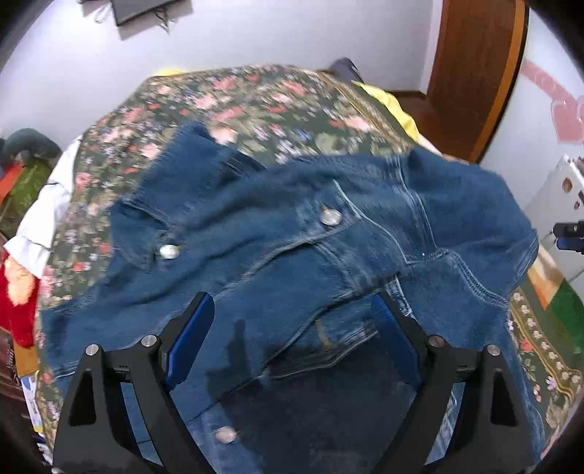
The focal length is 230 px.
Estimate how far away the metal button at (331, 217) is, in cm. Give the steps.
True span ≈ 1.9 cm
Edges: (320, 216), (342, 218)
Span in the image = √((342 - 320)² + (218 - 216)²) = 22 px
Distance = focal length · true span / span in the image = 230 · 1.9 / 22 = 19.9 cm
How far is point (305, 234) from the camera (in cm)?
18.6
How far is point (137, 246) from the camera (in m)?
0.220
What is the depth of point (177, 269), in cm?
21.8
